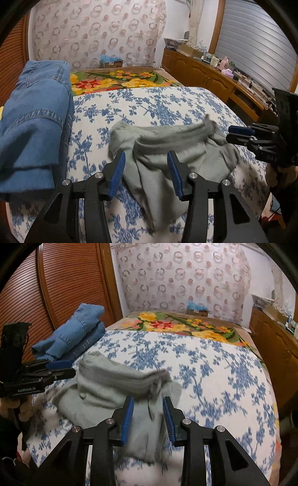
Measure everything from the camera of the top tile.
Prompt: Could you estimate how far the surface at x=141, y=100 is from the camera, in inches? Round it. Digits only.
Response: 11

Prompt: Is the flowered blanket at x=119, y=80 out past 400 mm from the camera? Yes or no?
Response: Yes

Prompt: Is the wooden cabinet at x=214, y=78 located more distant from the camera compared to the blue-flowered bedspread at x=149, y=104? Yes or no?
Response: Yes

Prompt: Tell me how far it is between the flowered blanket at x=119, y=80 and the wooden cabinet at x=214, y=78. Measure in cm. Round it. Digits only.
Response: 113

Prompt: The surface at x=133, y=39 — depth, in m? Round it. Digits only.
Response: 1.52

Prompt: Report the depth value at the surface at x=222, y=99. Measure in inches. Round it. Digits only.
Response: 45

